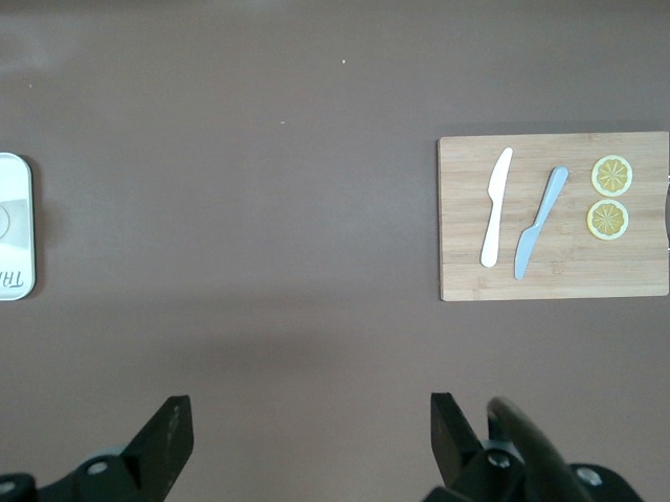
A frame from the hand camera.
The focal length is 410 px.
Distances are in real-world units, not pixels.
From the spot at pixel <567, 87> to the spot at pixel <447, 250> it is 30 cm.
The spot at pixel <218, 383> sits 61 cm from the camera.
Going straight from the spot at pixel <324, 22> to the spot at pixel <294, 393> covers 55 cm.
